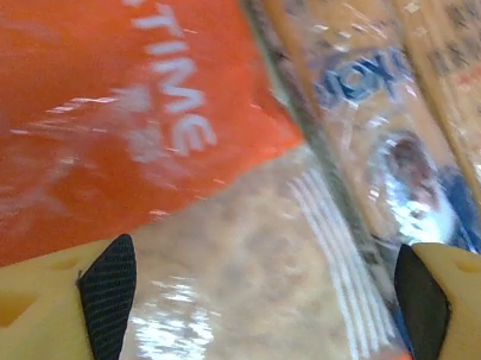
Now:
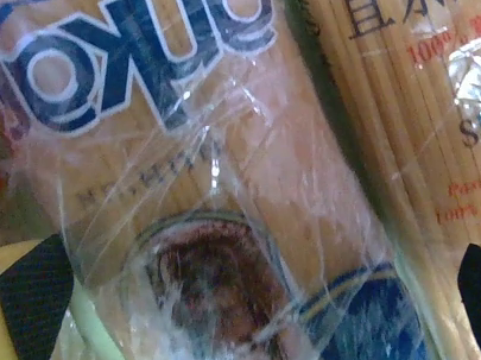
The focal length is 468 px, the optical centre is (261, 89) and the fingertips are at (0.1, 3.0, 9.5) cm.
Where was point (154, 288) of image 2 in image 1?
[387, 162]
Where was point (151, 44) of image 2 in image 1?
[386, 70]
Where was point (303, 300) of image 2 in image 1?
[438, 172]
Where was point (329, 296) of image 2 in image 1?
[447, 175]
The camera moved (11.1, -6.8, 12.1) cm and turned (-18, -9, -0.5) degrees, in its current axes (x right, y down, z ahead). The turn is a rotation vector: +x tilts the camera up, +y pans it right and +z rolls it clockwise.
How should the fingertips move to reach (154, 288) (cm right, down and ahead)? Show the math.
In image 1: (387, 162)
Lens distortion: small
Corrected for the turn = (387, 162) rotated by (18, 9, 0.5) degrees = (471, 15)
Disparity in x = 471 − 154 = 317 px
Pixels from centre = 471 − 261 = 210 px
Depth = (focal length × move right − pixels from centre × move ahead) ÷ disparity = (468 × 11.1 − 210 × 12.1) ÷ 317 = (5194.8 − 2541) ÷ 317 = 2653.8 ÷ 317 = 8.4 cm
Right of the camera = (x − centre x) × depth ÷ focal length = (154 − 261) × 8.4 ÷ 468 = -1.9 cm
Down from the camera = (y − centre y) × depth ÷ focal length = (288 − 89) × 8.4 ÷ 468 = 3.6 cm
From the fingertips = (right, down, depth) − fingertips = (-1.9, 3.6, 8.4) − (0.1, 3.0, 9.5) = (-2.0, 0.6, -1.1) cm
Between the fingers? yes
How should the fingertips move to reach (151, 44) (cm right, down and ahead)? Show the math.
In image 1: (386, 70)
Lens distortion: small
Corrected for the turn = (386, 70) rotated by (18, 9, 0.5) degrees = (482, -89)
Disparity in x = 482 − 151 = 331 px
Pixels from centre = 482 − 261 = 221 px
Depth = (focal length × move right − pixels from centre × move ahead) ÷ disparity = (468 × 11.1 − 221 × 12.1) ÷ 331 = (5194.8 − 2674.1) ÷ 331 = 2520.7 ÷ 331 = 7.6 cm
Right of the camera = (x − centre x) × depth ÷ focal length = (151 − 261) × 7.6 ÷ 468 = -1.8 cm
Down from the camera = (y − centre y) × depth ÷ focal length = (44 − 89) × 7.6 ÷ 468 = -0.7 cm
From the fingertips = (right, down, depth) − fingertips = (-1.8, -0.7, 7.6) − (0.1, 3.0, 9.5) = (-1.9, -3.7, -1.9) cm
Between the fingers? no
